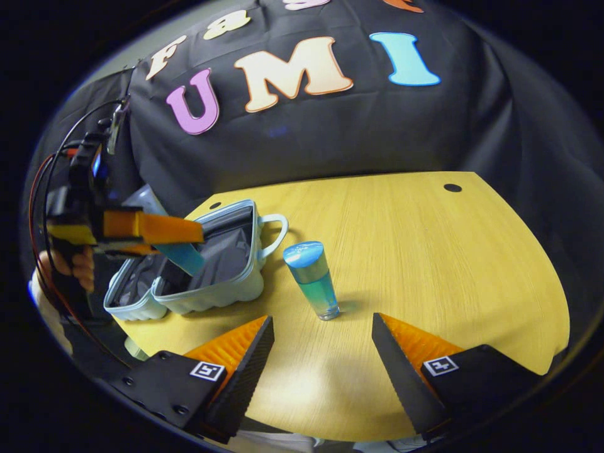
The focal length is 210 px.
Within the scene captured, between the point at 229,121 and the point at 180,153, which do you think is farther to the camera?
the point at 180,153

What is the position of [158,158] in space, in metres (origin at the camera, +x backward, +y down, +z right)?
(-0.840, -0.426, -0.802)

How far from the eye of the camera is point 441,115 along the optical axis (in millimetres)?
430

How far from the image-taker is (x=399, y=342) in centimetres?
9.2

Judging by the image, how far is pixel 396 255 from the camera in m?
0.324

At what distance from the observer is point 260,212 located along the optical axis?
24.45 inches

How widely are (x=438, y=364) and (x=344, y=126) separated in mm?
680

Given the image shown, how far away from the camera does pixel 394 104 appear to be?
470 millimetres

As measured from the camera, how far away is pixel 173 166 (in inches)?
33.37

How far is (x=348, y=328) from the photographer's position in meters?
0.236

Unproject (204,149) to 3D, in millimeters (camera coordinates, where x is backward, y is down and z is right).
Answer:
(-751, -383, -436)

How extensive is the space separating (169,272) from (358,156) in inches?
25.82

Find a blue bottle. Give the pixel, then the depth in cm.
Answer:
(313, 280), 19.0 cm

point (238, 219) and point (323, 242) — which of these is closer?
point (323, 242)

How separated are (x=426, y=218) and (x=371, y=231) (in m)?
0.133

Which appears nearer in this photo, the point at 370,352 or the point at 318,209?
the point at 370,352

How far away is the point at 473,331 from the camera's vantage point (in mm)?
154

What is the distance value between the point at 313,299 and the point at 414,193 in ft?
1.441
